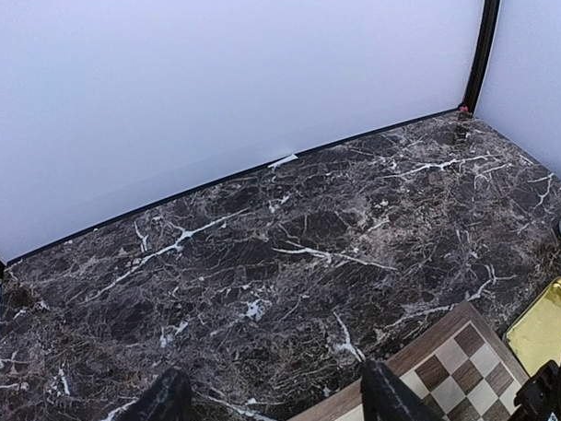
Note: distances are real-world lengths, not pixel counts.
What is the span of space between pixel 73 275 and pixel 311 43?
531mm

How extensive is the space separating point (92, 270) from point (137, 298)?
10.2cm

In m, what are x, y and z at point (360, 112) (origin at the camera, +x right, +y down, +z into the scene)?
(0.166, -0.201, 0.619)

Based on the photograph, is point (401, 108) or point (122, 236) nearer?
point (122, 236)

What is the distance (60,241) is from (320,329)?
448mm

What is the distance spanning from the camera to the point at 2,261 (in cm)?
42.7

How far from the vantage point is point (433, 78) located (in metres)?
0.65

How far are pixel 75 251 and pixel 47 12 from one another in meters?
0.36

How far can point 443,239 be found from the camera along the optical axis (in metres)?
0.43

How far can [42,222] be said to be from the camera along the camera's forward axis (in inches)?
17.12

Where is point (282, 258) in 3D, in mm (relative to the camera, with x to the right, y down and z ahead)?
(3, 64, 421)

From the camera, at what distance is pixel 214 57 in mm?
419

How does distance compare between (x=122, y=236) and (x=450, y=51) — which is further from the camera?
(x=450, y=51)

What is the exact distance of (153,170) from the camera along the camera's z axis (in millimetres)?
489

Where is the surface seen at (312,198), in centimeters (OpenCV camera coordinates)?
(5.1, -1.9, 50.0)

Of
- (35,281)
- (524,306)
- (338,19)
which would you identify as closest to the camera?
(524,306)

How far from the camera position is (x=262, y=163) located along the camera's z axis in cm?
58.7

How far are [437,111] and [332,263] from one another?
573mm

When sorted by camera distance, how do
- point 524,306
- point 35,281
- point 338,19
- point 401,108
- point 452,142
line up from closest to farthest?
1. point 524,306
2. point 35,281
3. point 338,19
4. point 452,142
5. point 401,108

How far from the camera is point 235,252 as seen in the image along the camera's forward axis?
1.410 ft

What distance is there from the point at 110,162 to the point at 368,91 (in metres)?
0.50

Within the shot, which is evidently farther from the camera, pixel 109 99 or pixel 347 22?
pixel 347 22

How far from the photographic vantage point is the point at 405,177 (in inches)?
20.79
